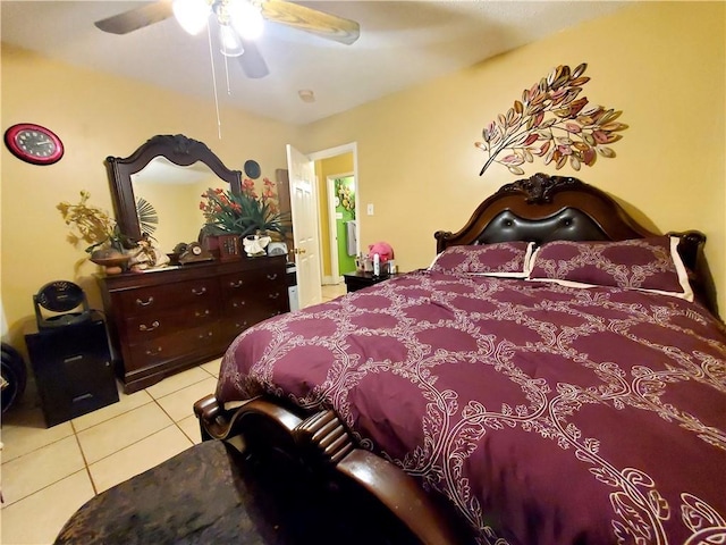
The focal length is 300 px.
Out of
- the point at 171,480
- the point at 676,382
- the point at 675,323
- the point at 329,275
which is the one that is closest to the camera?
the point at 676,382

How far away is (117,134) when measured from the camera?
2.40m

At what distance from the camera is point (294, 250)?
313 centimetres

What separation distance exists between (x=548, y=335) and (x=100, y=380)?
8.34 ft

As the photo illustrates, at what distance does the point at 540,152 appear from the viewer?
2.21 meters

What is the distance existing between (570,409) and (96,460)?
83.4 inches

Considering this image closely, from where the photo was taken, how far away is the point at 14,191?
1992 mm

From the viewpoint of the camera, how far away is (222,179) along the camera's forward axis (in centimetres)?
301

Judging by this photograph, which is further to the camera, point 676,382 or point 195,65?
point 195,65

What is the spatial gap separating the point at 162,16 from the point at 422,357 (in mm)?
1841

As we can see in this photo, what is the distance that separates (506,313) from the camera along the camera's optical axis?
1.27 meters

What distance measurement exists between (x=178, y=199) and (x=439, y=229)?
239 centimetres

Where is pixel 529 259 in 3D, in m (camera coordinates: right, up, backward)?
(1.13, 0.09, -2.07)

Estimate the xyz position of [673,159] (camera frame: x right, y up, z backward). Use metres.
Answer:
(1.82, 0.66, -1.79)

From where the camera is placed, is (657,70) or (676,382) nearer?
(676,382)

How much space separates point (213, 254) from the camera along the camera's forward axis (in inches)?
108

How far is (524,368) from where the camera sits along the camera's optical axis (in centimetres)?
84

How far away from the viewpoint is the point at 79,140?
2230mm

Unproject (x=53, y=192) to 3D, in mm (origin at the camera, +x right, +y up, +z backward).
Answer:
(-2170, 561, -2137)

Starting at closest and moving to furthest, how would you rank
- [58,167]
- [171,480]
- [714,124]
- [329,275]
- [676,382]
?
[676,382] < [171,480] < [714,124] < [58,167] < [329,275]

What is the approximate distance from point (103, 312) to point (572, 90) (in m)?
3.70

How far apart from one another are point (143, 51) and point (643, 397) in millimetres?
3083

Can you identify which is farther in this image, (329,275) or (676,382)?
(329,275)
